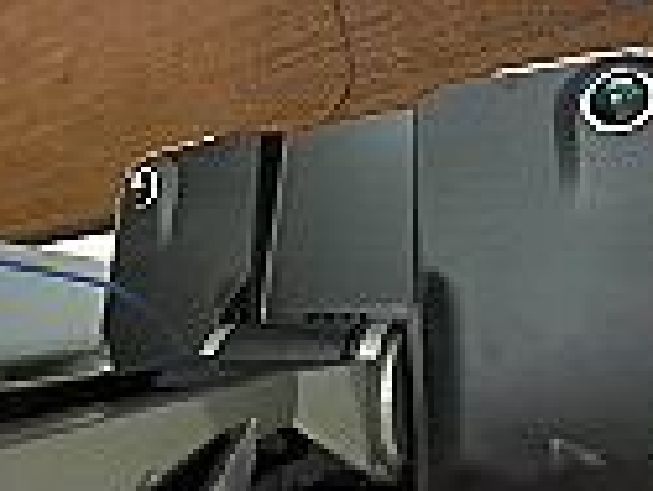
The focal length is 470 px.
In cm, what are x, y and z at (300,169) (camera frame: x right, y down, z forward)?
(-3.1, -9.1, 57.1)

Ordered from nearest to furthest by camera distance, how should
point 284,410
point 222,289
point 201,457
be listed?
point 201,457 < point 284,410 < point 222,289

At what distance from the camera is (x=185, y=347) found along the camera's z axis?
0.52 m

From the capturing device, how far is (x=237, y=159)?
56.8 centimetres

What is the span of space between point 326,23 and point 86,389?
2.498 feet

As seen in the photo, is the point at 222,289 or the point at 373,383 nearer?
the point at 373,383

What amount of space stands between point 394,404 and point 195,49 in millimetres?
863

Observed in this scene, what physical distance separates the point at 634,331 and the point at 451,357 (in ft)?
0.46

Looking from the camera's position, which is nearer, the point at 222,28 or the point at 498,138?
the point at 498,138

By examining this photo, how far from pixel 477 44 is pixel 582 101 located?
35.5cm

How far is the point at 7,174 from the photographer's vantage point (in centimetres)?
120.8

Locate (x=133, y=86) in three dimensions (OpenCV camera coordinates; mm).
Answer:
(-424, -351, 1043)

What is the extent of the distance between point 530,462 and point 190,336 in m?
0.36

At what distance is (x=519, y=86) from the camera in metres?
0.44

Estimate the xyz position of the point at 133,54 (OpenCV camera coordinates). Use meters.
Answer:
(-0.426, -0.422, 1.049)

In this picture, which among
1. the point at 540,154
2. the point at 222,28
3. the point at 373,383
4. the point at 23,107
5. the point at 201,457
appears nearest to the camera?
the point at 201,457

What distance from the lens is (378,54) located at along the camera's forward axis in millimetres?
782

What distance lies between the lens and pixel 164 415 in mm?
186

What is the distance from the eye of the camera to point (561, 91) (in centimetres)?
41.7

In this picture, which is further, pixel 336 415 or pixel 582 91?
pixel 582 91

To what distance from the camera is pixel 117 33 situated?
42.39 inches

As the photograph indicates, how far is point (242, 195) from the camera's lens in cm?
55.3

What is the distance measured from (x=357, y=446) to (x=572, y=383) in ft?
0.61
